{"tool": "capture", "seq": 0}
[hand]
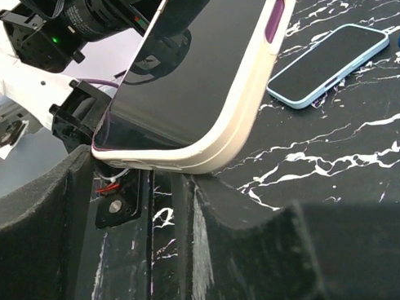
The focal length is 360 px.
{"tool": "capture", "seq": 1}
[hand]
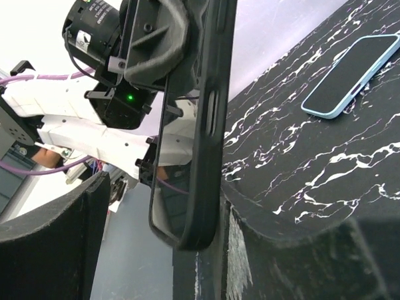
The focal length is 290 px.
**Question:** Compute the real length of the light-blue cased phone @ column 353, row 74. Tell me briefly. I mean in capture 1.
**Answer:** It's 15.8 centimeters long.

